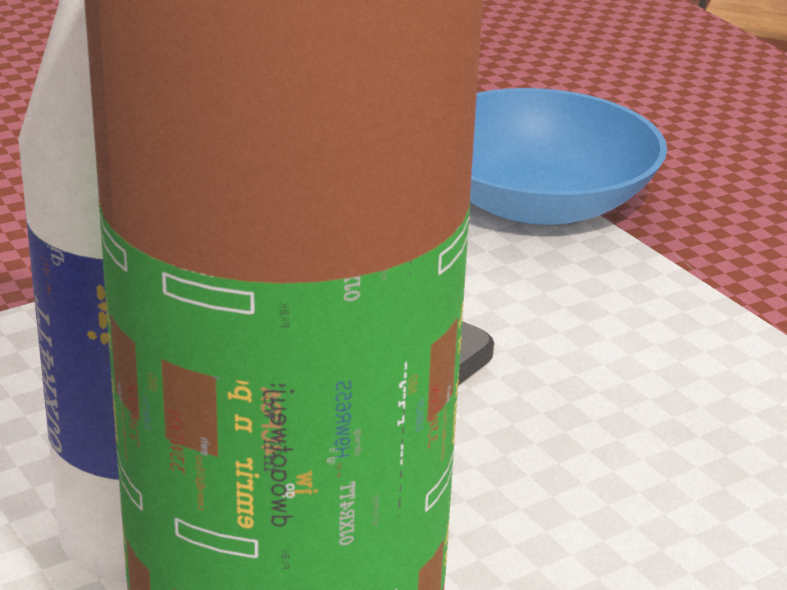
> What's the 3D distance the bowl at (x=558, y=155) to point (x=30, y=338)?
That's roughly 26.9 cm.
> So how far away from us is point (x=325, y=44) in this picture?
Its depth is about 30.8 cm.
> Which one is deeper in the image, point (x=330, y=106) or the bowl at (x=558, y=155)?
It's the bowl at (x=558, y=155).
> Is point (x=97, y=512) or is point (x=311, y=11) the farther one from the camera?
It would be point (x=97, y=512).
